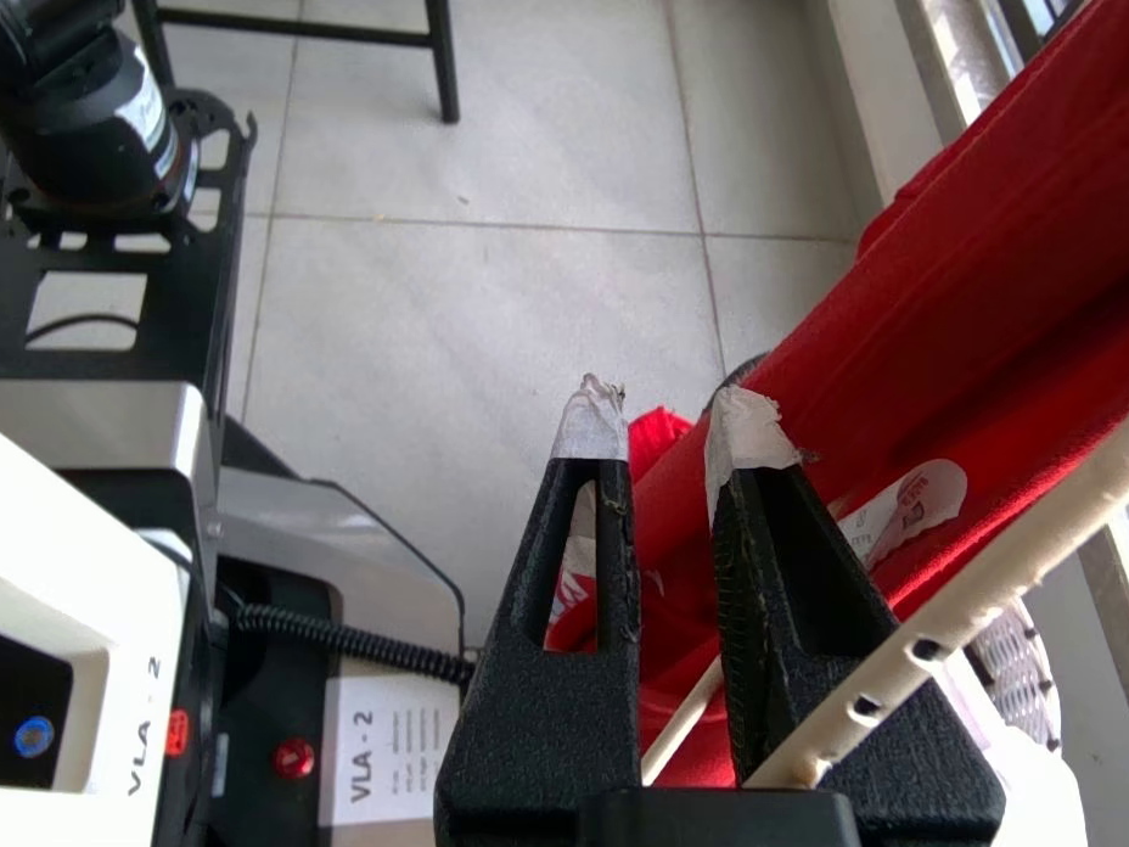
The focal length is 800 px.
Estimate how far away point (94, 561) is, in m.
0.319
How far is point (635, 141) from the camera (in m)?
1.240
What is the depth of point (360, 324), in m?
1.037
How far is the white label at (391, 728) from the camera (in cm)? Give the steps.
Physical size: about 10.2 cm
Opposite edges: (387, 821), (394, 675)
Size in the image = sqrt((394 - 387)^2 + (821 - 675)^2) = 146 px
Depth = focal length * physical size / size in the image = 800 * 10.2 / 146 = 55.9 cm
